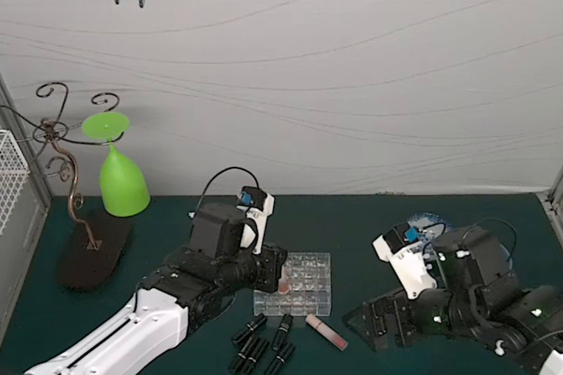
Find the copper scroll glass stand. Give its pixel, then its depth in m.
(92, 256), 1.114 m
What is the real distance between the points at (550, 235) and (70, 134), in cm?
100.0
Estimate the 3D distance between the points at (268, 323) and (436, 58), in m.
0.594
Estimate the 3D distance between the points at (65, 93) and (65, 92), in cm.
0.1
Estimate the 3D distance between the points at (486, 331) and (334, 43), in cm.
64.4
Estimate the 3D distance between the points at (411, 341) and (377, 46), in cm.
58.8
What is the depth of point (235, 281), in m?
0.717
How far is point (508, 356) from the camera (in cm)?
53.5
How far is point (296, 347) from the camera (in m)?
0.989
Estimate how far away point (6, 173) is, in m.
0.760
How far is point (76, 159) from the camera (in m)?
0.977
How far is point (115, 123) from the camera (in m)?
0.883
